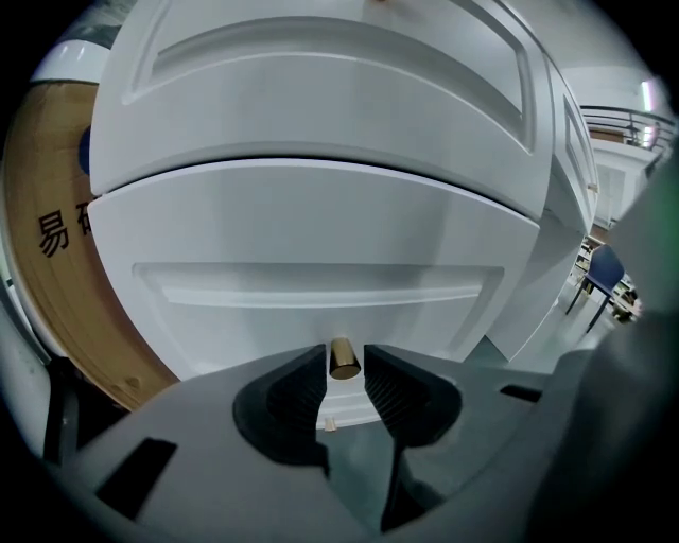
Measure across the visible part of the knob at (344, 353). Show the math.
True size ≈ 2.9 cm
Opposite edges: (344, 337), (344, 379)
Size in pixels = 379 - 337 = 42 px
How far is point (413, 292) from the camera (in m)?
0.100
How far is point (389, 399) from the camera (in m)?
0.065
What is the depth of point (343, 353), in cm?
9.9
